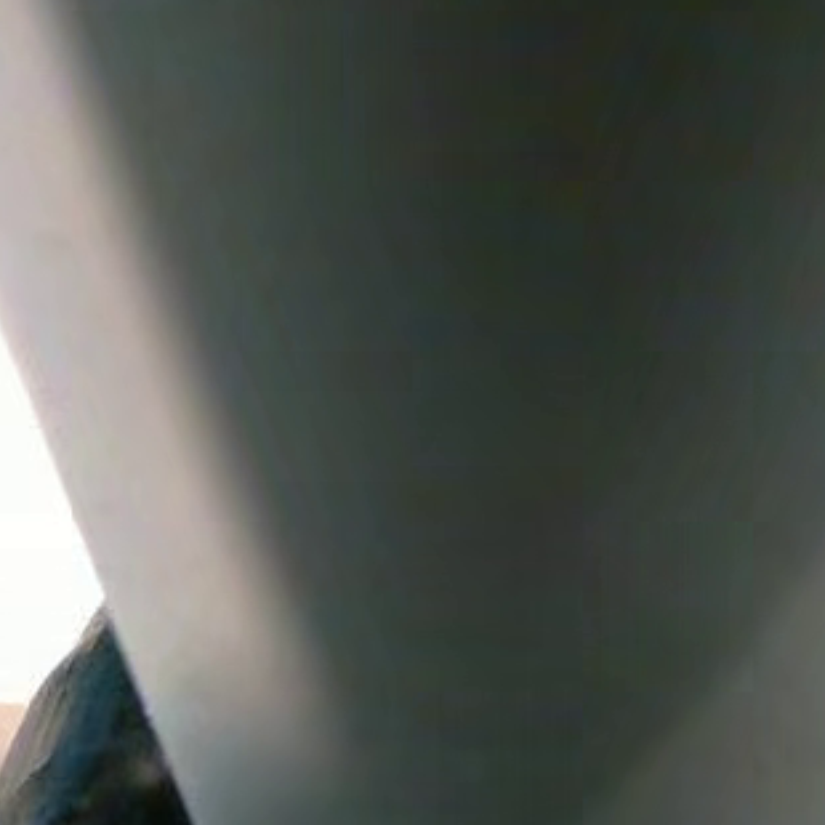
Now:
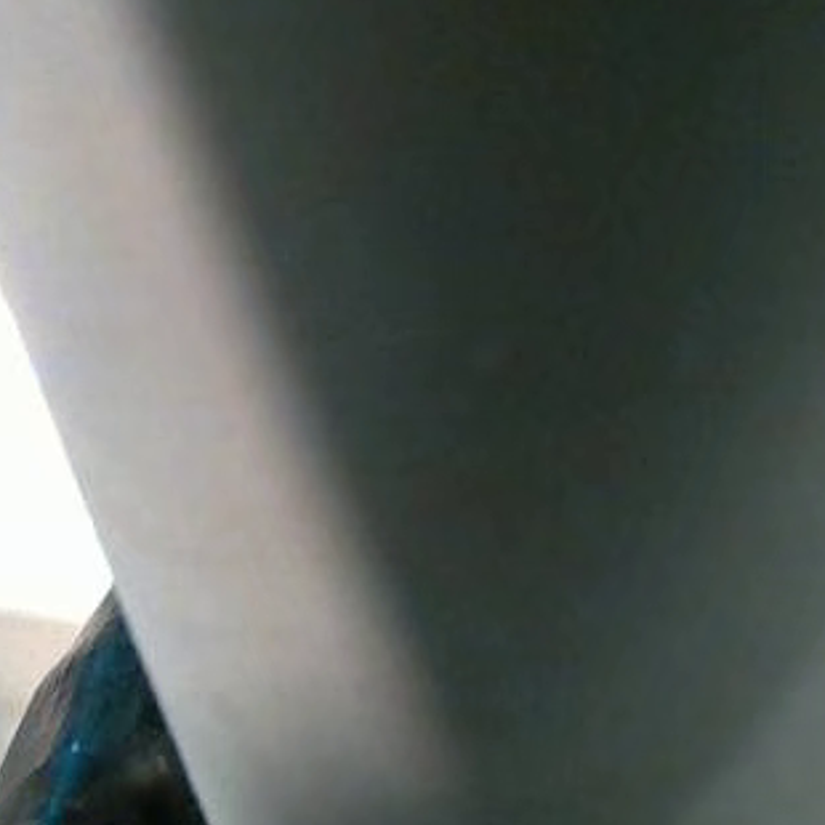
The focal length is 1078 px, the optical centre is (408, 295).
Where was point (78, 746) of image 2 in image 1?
on the gripper
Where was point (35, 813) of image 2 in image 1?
on the gripper
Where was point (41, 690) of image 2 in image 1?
on the gripper
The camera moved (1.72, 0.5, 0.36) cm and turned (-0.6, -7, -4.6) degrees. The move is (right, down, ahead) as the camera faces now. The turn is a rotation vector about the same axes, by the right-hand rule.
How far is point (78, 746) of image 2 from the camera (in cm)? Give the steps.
Match in image 1: it moves with the camera, so can't triangulate
Depth by eye: about 6.2 cm
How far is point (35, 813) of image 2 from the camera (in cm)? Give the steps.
Match in image 1: it moves with the camera, so can't triangulate
Depth by eye: about 6.0 cm
